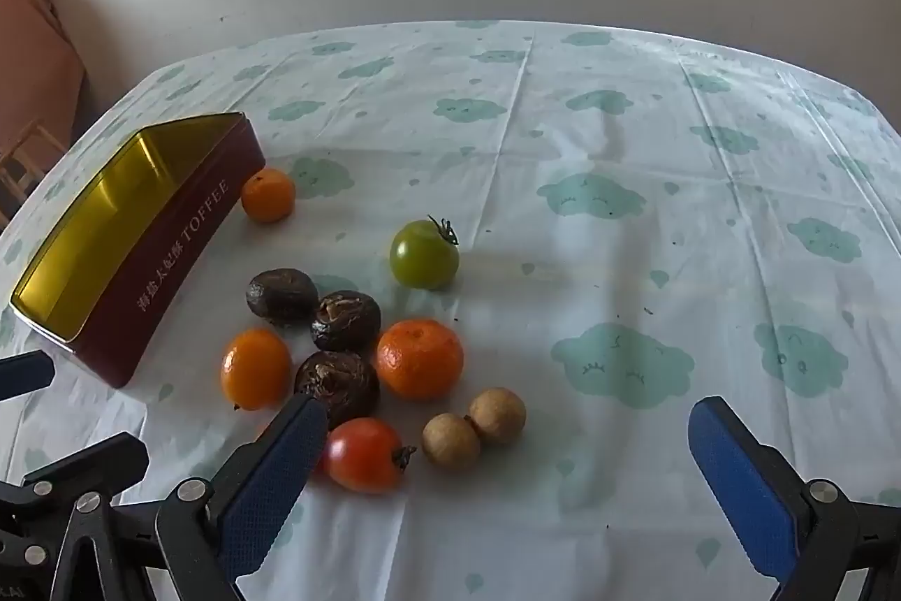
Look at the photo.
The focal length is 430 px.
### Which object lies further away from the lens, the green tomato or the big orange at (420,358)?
green tomato

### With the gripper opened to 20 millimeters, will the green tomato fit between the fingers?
No

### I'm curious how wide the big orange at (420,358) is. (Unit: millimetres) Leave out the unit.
38

